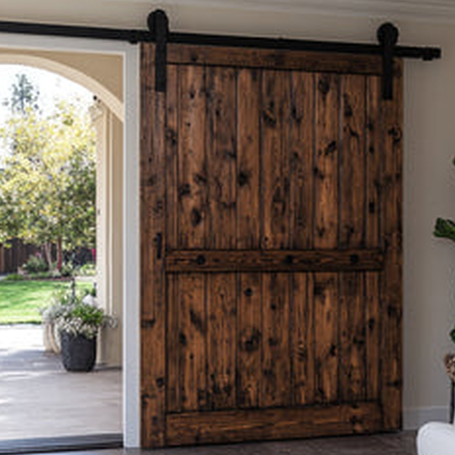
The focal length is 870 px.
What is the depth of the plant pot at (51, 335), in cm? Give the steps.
Endpoints: (49, 321), (53, 353)
True span ≈ 36.0 cm
Apparent span = √((53 − 49)² + (353 − 321)²) = 32 px
Distance = focal length × true span / apparent span = 870 × 36.0 / 32 = 978.8 cm
